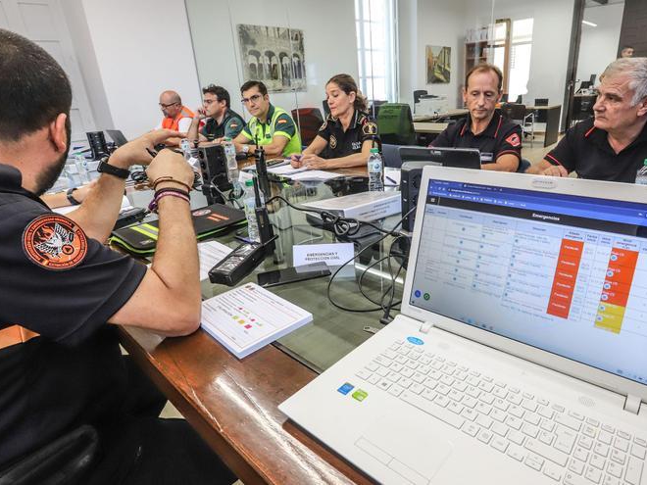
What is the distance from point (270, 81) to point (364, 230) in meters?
4.96

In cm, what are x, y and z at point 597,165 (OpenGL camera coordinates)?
(134, 38, -176)

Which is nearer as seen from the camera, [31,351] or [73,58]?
[31,351]

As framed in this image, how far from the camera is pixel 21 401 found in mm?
740

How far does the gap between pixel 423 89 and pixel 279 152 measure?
515 centimetres

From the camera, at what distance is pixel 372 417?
0.51m

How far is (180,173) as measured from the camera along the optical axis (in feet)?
3.18

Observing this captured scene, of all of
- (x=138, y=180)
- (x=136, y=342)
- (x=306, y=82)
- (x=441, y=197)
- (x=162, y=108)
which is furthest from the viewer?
(x=306, y=82)

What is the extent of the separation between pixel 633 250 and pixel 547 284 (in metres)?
0.12

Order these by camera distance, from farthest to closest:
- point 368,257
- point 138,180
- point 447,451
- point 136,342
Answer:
point 138,180, point 368,257, point 136,342, point 447,451

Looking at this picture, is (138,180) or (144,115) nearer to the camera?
(138,180)

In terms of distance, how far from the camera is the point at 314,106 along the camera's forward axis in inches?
239

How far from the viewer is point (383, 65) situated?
7.12 meters

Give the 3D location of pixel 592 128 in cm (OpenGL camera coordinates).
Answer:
(134, 57, -178)

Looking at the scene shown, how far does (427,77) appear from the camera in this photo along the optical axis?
288 inches

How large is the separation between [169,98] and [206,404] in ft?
14.1

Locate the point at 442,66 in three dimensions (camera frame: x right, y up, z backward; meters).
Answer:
(2.42, 3.56, -7.54)

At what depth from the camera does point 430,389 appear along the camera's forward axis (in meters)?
0.55

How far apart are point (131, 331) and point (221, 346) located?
0.71 feet

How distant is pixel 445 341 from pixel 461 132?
6.69ft

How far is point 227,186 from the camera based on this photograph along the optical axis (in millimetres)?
1959

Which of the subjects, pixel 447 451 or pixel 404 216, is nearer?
pixel 447 451

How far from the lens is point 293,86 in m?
5.80
